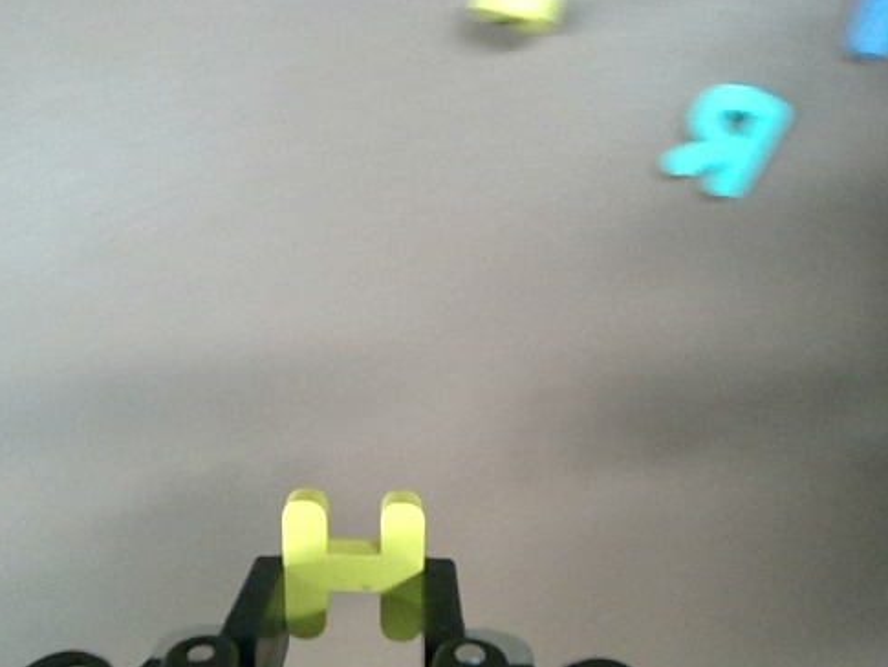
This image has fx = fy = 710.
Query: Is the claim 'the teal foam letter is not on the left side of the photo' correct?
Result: yes
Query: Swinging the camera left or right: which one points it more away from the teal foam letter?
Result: left
